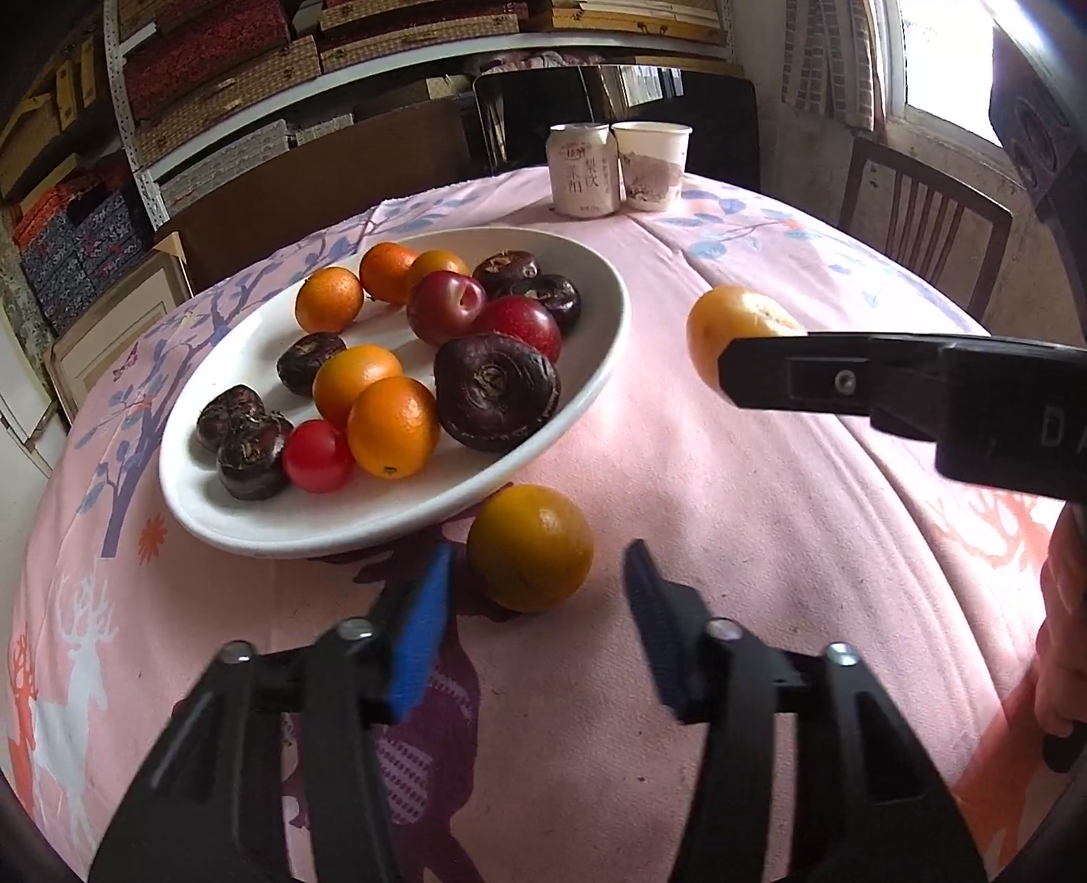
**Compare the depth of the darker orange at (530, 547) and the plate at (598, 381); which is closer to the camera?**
the darker orange

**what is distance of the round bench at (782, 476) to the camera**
14.3 cm

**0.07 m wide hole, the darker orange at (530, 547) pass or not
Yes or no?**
yes

